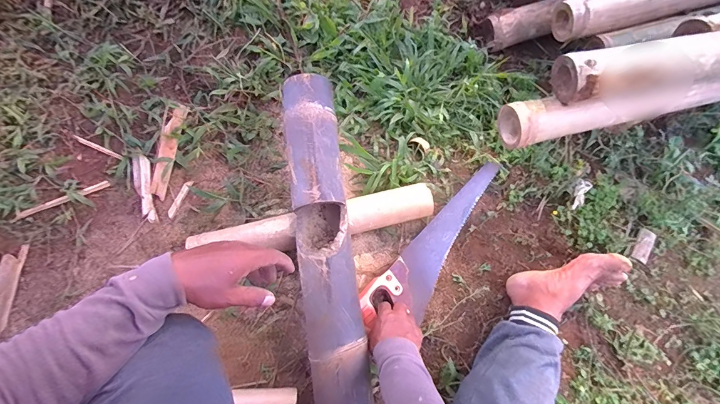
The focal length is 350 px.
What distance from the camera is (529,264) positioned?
755 millimetres

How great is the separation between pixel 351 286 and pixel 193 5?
2.513ft

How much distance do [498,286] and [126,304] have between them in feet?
2.170

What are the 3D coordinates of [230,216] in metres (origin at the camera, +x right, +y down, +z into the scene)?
(-0.273, 0.030, 0.736)

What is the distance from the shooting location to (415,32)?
0.876 meters

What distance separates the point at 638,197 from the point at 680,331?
289mm

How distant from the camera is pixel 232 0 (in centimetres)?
82.5

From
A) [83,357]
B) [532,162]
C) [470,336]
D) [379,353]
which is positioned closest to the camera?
[83,357]

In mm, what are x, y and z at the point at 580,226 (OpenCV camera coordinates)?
(486, 54, 771)

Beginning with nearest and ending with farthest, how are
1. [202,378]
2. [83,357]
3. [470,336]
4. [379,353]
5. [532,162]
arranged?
[83,357] < [202,378] < [379,353] < [470,336] < [532,162]

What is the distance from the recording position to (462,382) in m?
0.642

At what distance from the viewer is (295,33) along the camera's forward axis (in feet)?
2.792

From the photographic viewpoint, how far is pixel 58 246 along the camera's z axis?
695 millimetres

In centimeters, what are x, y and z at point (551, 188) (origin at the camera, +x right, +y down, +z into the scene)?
(42.9, -3.0, 78.5)

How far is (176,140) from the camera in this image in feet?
2.499

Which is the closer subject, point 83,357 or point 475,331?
point 83,357

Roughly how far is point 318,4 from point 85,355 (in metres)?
0.835

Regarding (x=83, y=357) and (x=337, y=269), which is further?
(x=337, y=269)

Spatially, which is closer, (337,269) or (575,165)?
(337,269)

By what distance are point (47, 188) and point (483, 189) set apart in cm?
90.7

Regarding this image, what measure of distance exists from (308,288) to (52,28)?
840mm

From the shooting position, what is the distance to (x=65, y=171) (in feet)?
2.397

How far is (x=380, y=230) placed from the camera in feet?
2.503
